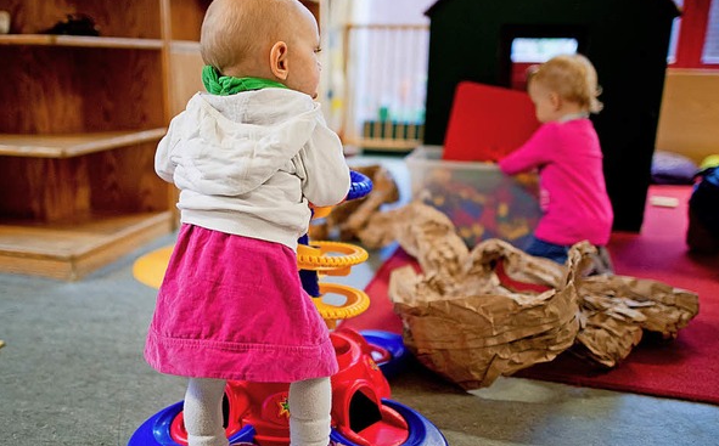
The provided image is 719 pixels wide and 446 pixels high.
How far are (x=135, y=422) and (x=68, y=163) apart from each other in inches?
54.1

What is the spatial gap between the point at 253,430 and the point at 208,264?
36 cm

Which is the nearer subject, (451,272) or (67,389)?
(67,389)

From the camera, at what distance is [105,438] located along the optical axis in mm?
1069

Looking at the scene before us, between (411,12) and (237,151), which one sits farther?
(411,12)

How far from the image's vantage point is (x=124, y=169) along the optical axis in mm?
2374

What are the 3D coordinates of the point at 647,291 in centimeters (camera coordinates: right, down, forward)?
(67, 16, 151)

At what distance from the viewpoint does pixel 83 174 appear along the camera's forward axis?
229cm

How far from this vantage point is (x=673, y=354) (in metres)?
1.44

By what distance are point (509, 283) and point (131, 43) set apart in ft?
4.50

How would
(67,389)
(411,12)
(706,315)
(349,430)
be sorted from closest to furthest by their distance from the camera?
(349,430) → (67,389) → (706,315) → (411,12)

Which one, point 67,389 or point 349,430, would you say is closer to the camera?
point 349,430

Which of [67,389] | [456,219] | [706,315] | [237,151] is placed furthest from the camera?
[456,219]

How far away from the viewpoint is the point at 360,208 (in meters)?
2.35

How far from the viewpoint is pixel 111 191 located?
238cm

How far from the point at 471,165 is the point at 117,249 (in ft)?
3.81

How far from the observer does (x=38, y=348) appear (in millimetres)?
1391

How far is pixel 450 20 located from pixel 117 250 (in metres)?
1.49

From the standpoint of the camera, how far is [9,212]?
7.24 ft

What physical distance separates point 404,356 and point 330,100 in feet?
10.6

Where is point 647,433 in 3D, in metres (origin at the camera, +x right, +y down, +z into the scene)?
(0.50, 0.37, 1.13)

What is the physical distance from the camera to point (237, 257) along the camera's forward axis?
82 cm

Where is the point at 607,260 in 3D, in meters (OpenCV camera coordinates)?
(0.72, 0.11, 1.89)
